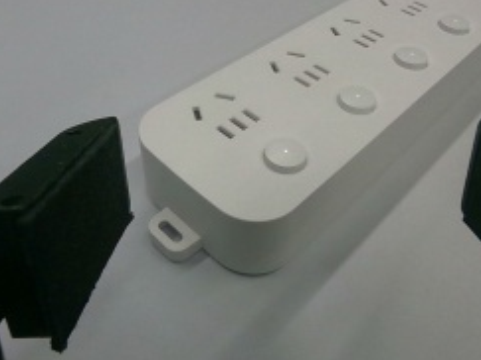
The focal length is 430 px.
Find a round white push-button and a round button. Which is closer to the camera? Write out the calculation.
Round white push-button: at (412, 58), depth ≈ 18.7 cm
Round button: at (284, 155), depth ≈ 14.4 cm
Comparison: 14.4 < 18.7
Closer to the camera: round button
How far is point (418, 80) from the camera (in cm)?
18.0
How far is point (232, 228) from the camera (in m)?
0.132
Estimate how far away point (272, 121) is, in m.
0.158
